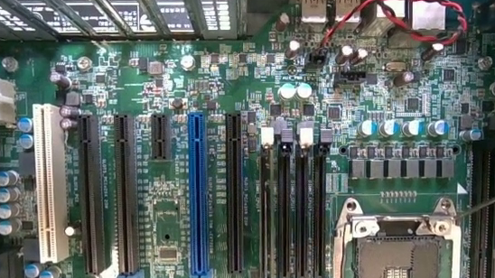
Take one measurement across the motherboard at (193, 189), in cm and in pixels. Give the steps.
Actual span ~ 27.3 cm
Endpoints: (2, 201), (472, 173)
Span in pixels = sqrt((472 - 2)**2 + (201 - 173)**2) = 471 px
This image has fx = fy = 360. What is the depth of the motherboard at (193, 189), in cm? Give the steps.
Distance = focal length * actual span / span in pixels = 360 * 27.3 / 471 = 20.9 cm
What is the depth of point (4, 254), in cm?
19.2
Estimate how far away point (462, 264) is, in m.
0.214
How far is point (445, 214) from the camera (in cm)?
21.0
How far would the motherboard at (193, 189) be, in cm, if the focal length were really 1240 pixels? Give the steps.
Distance = focal length * actual span / span in pixels = 1240 * 27.3 / 471 = 71.9 cm
